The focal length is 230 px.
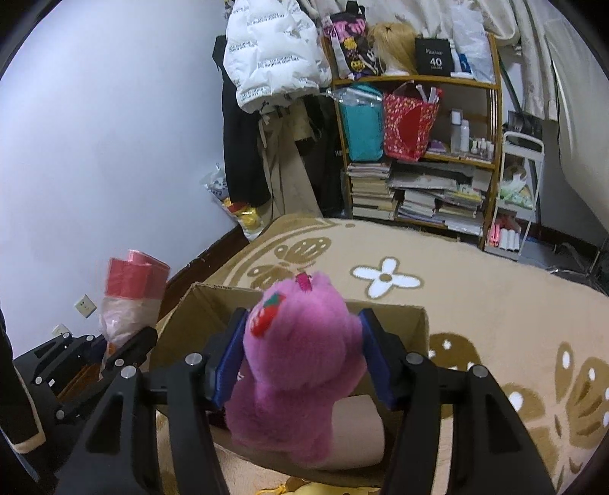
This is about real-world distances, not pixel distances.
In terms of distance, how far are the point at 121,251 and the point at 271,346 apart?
1108 mm

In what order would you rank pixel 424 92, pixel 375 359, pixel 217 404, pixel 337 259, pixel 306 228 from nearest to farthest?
pixel 217 404, pixel 375 359, pixel 337 259, pixel 306 228, pixel 424 92

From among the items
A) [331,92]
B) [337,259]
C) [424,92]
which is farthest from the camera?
[331,92]

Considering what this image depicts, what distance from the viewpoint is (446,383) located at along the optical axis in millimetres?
63

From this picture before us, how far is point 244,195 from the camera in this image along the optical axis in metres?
1.034

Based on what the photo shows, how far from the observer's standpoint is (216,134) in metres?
1.050

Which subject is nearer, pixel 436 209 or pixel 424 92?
pixel 424 92

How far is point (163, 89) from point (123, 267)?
1122mm

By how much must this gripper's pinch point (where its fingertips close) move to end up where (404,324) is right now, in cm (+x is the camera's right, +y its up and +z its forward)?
(9.0, -2.9, 6.3)

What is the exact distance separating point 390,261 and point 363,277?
0.205 ft

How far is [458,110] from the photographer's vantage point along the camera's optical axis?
26.52 inches

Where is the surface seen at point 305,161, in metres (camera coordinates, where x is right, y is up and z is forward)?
(0.004, 0.421, 1.028)

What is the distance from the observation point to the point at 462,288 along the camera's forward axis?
11.88 inches

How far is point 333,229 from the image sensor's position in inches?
19.98

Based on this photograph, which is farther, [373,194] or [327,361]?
[373,194]

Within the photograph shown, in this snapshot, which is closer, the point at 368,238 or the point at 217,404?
the point at 217,404

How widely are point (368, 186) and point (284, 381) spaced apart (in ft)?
3.363

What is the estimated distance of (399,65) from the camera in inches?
25.61

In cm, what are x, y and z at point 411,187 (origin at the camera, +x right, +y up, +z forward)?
(46.6, 28.5, 92.2)

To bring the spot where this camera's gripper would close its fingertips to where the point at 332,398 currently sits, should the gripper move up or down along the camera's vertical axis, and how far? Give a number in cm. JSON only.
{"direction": "down", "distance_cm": 2.9}

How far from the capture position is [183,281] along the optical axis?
44.18 inches

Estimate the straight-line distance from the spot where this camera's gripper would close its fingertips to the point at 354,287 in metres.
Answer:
0.237

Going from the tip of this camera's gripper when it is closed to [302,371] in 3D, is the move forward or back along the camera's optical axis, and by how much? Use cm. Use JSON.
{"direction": "back", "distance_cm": 4.6}

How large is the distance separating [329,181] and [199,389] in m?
1.136

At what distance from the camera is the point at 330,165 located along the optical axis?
108.8 centimetres

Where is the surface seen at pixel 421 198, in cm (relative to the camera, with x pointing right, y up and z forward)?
(52.1, 23.9, 93.1)

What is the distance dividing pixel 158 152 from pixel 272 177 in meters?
0.565
